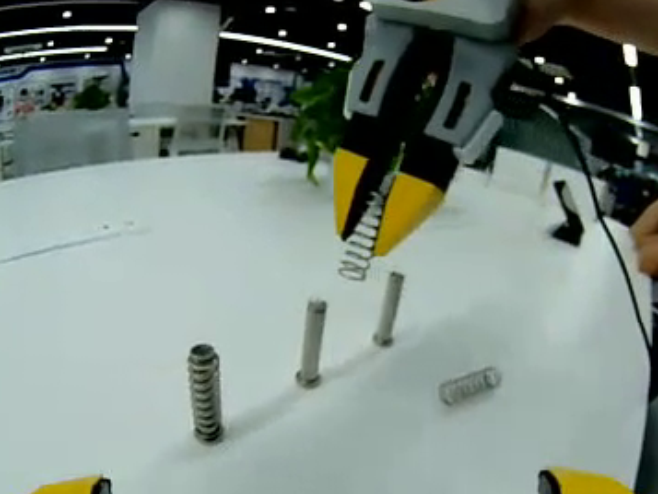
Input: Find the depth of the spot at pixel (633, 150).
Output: approximately 399.8 cm
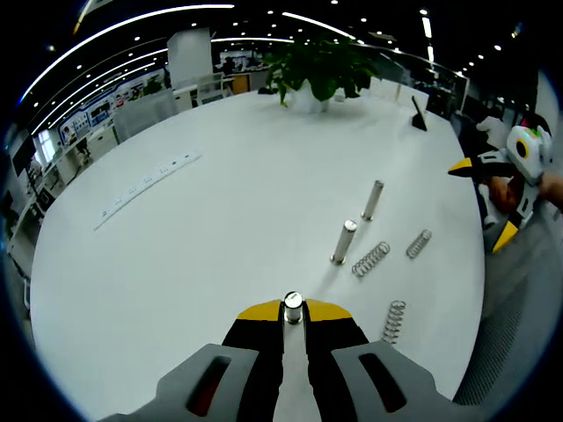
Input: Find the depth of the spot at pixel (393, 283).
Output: approximately 17.2 cm
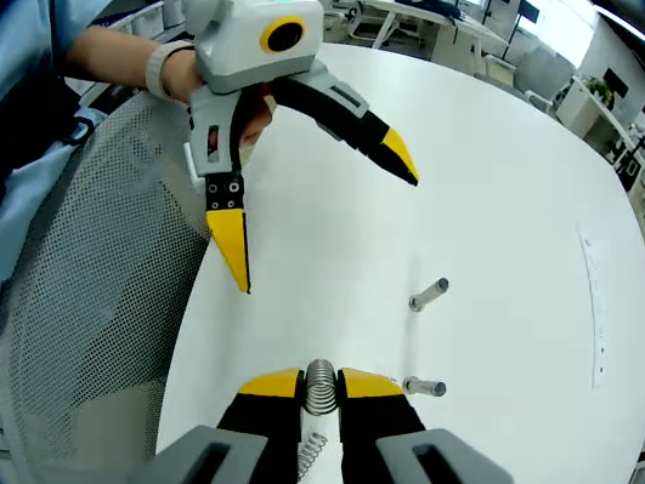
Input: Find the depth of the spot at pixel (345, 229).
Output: approximately 27.3 cm
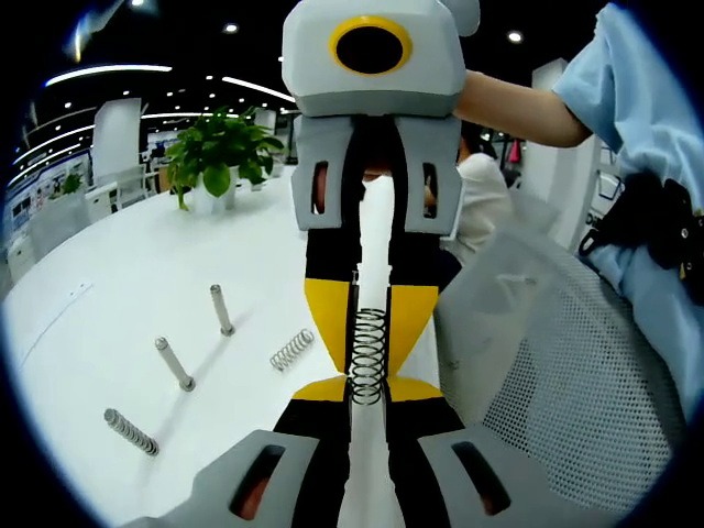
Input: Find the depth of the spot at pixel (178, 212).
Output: approximately 55.3 cm
